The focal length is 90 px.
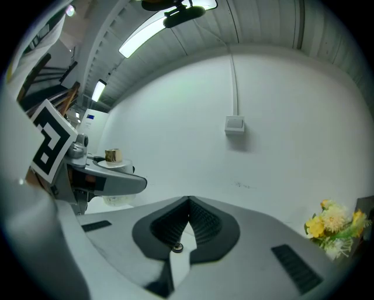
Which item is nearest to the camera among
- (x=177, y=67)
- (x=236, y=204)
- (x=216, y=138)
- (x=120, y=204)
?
(x=120, y=204)

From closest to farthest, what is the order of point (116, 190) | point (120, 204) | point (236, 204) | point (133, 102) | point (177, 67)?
point (116, 190), point (120, 204), point (236, 204), point (177, 67), point (133, 102)

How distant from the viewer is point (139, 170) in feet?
2.128

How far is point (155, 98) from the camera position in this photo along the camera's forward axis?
0.830m

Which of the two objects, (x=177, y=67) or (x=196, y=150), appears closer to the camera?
(x=196, y=150)

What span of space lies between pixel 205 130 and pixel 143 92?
1.192m

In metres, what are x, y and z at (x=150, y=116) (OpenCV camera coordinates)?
(-0.359, -0.311, 0.763)

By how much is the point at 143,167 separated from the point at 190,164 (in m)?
0.397

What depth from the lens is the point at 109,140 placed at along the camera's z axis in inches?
50.13

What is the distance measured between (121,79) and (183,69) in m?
1.681

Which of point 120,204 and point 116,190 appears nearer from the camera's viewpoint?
point 116,190

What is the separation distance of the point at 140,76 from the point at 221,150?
205.3 centimetres

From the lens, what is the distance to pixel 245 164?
1.135 ft

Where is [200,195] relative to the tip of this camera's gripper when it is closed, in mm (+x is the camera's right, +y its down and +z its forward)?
(61, 165, 293)

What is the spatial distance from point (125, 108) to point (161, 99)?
0.976m

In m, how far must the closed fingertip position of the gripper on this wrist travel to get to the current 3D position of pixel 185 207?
0.019

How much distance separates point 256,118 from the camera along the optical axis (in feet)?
1.204

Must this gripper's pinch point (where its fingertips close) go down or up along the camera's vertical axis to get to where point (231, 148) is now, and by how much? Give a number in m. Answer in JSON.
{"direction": "up", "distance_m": 0.061}

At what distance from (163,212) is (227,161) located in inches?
14.64

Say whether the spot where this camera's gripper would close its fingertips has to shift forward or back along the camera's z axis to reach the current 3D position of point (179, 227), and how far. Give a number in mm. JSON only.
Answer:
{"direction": "back", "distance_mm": 22}

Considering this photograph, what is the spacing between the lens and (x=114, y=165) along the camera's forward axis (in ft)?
0.368

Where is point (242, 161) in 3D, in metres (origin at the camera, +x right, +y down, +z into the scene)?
(0.235, 0.047, 0.356)

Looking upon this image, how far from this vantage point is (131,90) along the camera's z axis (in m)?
1.446

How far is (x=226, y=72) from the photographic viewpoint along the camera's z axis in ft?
1.699

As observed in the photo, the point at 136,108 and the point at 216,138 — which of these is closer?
the point at 216,138

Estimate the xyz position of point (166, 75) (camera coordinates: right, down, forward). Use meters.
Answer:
(-0.288, -0.952, 0.915)

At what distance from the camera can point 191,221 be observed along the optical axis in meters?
0.095
